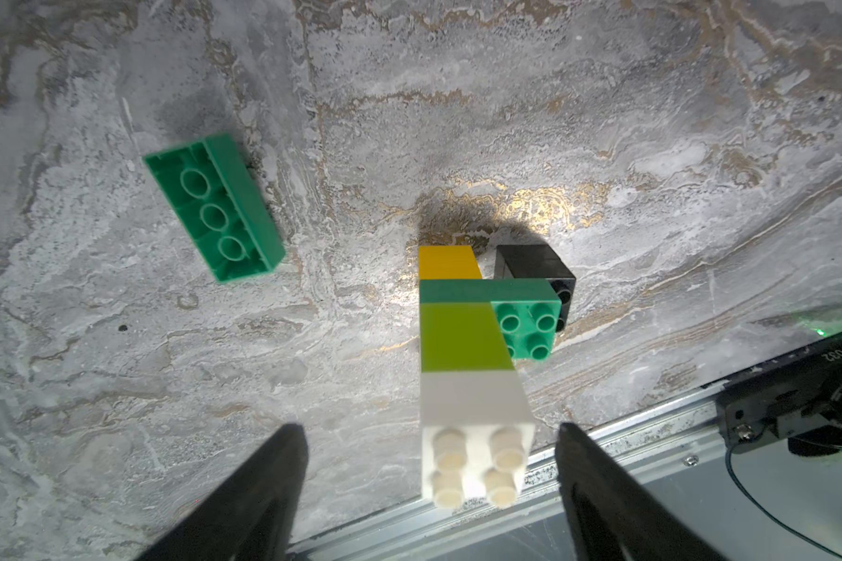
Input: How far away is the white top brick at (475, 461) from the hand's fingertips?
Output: 0.5in
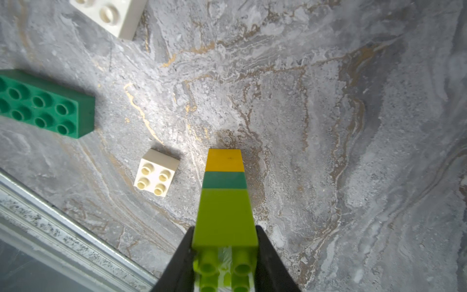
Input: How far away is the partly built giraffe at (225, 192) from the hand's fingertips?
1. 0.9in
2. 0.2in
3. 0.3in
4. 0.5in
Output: 1
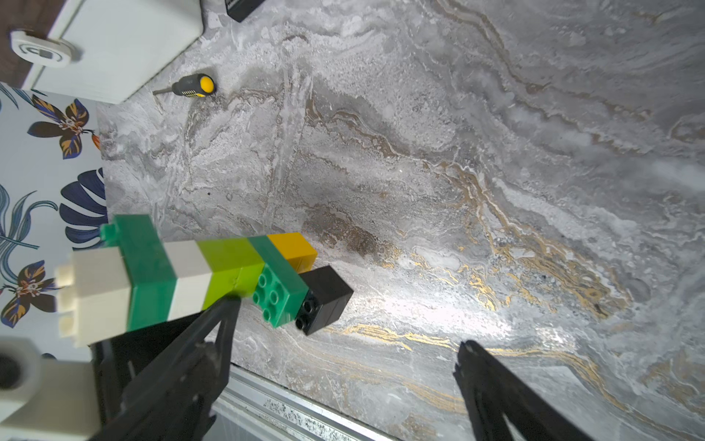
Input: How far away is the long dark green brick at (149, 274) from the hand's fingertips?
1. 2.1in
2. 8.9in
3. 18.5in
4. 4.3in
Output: 4
